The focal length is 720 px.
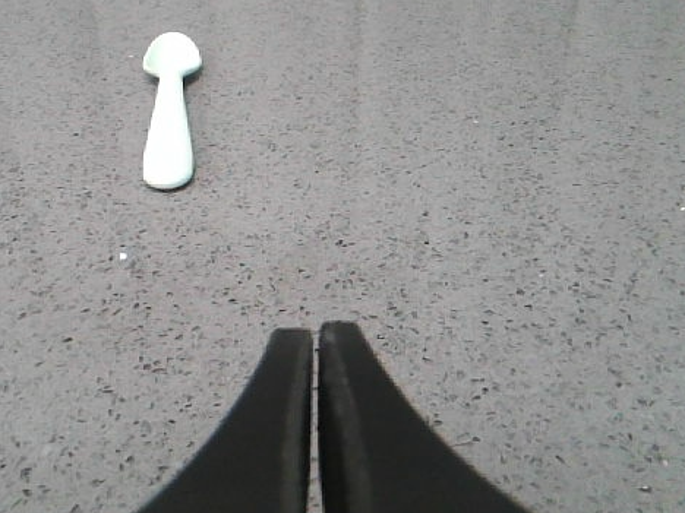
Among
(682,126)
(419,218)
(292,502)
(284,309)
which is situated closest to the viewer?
(292,502)

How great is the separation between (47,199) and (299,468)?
25.1 cm

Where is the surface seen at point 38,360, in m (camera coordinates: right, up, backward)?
(-0.094, -0.032, -0.226)

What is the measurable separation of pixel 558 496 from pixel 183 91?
0.278 metres

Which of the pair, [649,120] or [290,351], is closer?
[290,351]

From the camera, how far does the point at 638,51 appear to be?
444 millimetres

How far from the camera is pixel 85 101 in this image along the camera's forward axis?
372 millimetres

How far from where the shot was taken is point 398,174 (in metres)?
0.320

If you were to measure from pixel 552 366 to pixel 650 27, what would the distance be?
33.7cm

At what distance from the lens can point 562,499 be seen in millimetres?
196

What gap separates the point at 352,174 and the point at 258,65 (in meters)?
0.134

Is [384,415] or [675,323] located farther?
[675,323]

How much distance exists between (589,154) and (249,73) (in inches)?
7.40

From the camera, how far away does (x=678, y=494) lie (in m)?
0.198

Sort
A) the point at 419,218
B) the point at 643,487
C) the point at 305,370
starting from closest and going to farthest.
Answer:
the point at 305,370 → the point at 643,487 → the point at 419,218

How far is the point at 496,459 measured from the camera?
0.670 ft

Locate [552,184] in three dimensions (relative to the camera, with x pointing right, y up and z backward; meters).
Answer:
(0.091, 0.031, -0.318)

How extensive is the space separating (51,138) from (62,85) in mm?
62

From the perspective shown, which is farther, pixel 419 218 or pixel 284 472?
pixel 419 218

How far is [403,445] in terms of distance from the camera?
0.275 ft

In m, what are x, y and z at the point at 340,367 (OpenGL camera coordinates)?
(0.000, -0.015, -0.102)

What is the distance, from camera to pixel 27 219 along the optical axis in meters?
0.285

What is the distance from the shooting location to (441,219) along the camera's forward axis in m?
0.294
